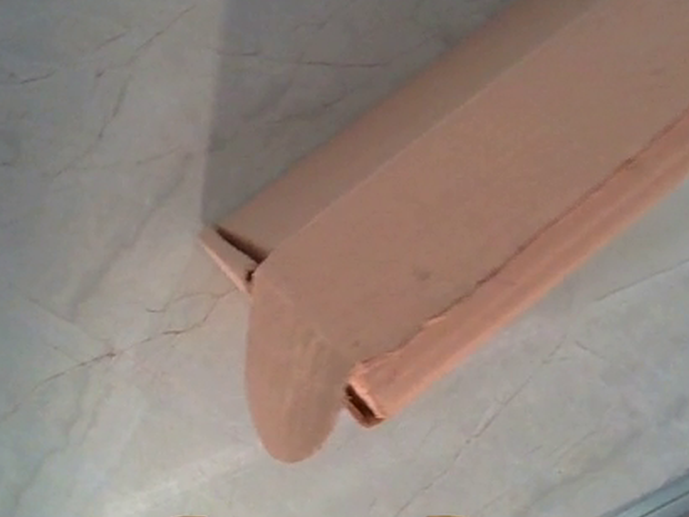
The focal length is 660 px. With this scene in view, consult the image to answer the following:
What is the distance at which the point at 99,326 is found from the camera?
21.1 cm

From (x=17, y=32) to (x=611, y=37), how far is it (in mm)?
165

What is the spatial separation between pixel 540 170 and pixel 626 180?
0.50 inches

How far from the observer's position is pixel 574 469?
27.2 cm

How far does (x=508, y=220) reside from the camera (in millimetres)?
103

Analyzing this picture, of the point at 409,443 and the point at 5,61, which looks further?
the point at 409,443

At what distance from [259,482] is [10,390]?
91 millimetres

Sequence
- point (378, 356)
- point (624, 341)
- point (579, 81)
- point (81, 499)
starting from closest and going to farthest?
1. point (378, 356)
2. point (579, 81)
3. point (81, 499)
4. point (624, 341)

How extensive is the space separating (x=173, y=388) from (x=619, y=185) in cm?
16.4

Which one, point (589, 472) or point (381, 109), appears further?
point (589, 472)

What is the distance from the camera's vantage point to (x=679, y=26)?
0.398 feet

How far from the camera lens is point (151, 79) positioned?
0.683 feet

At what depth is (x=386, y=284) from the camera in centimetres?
10.3

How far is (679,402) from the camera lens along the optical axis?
0.283m

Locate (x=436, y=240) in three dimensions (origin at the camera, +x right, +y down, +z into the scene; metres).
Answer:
(0.015, -0.003, 0.106)

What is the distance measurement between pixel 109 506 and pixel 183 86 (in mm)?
143

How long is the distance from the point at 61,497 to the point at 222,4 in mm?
171

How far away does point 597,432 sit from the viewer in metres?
0.273

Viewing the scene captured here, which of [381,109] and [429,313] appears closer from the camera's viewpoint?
[429,313]

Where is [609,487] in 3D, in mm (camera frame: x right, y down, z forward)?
(113, 98, 278)

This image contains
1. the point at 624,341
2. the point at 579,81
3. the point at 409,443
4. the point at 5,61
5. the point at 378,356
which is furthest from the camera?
the point at 624,341

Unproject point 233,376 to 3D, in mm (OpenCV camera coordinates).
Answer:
(-39, 41, 226)

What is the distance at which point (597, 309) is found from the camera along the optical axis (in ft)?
0.873
